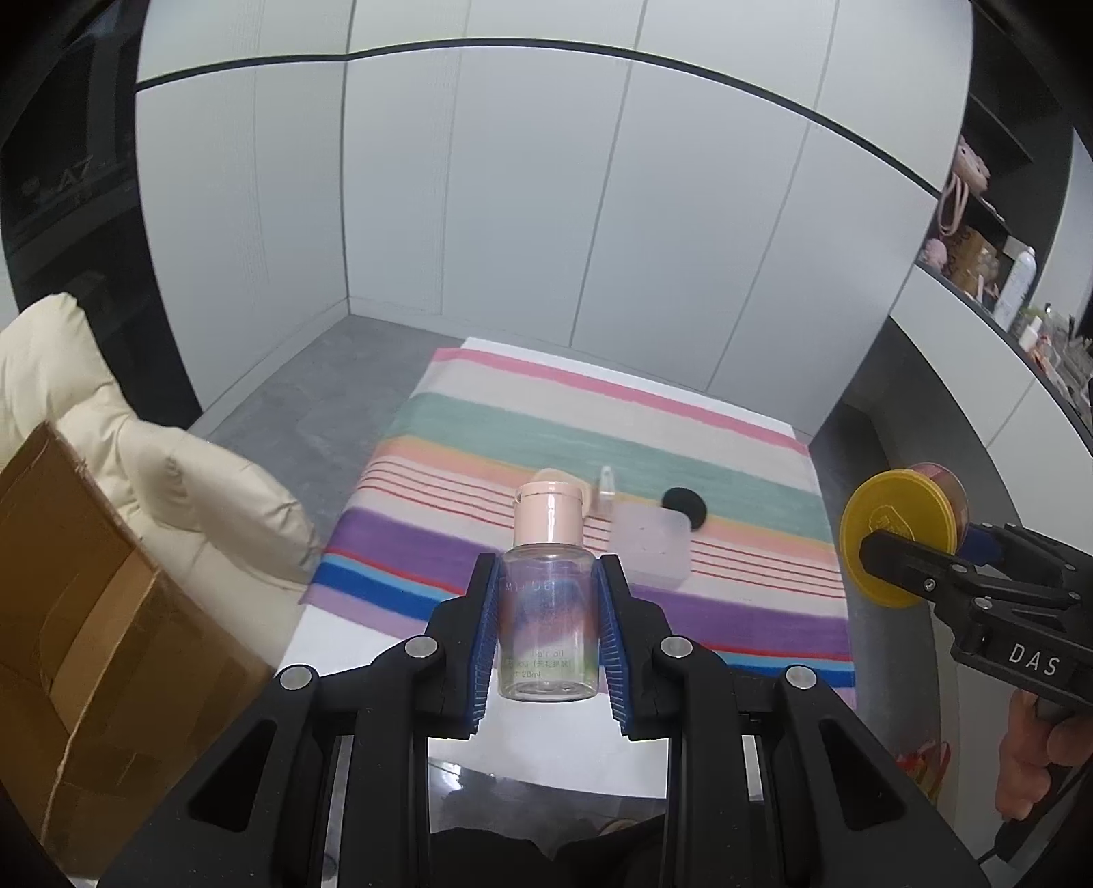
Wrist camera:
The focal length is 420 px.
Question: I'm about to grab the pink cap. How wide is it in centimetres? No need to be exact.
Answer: Approx. 2 cm

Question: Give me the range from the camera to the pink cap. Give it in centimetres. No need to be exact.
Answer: Approx. 12 cm

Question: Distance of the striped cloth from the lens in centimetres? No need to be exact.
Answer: Approx. 50 cm

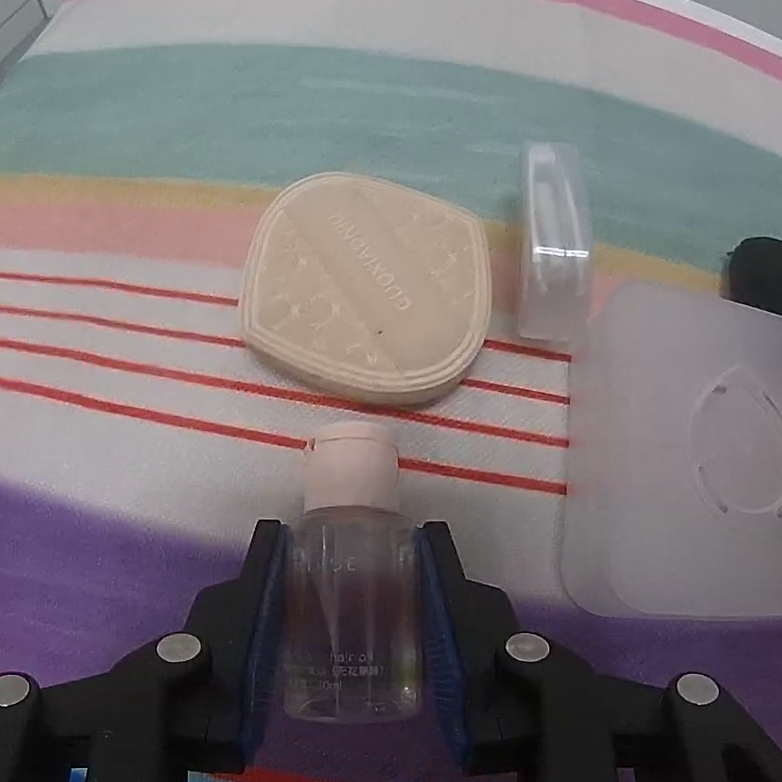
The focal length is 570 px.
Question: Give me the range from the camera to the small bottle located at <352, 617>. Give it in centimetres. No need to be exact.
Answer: Approx. 10 cm

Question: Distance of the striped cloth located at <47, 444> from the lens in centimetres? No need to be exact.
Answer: Approx. 14 cm

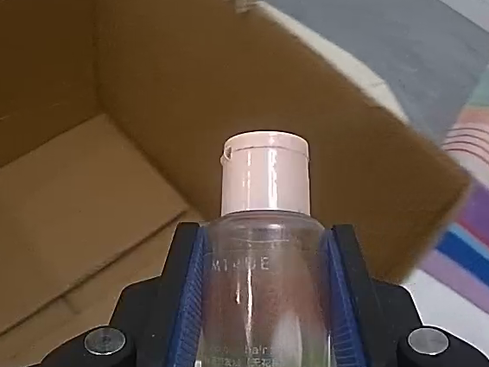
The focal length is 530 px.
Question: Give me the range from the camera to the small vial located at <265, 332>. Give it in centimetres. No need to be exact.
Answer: Approx. 10 cm

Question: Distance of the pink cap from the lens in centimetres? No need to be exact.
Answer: Approx. 12 cm

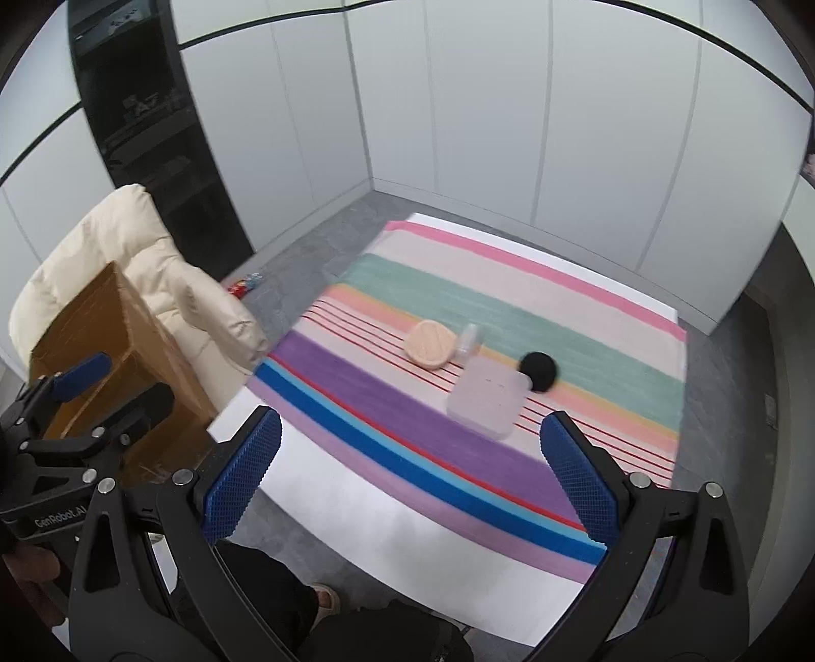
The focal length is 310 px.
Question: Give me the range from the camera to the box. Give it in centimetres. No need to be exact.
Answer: Approx. 24 cm

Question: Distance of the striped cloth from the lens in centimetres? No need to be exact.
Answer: Approx. 39 cm

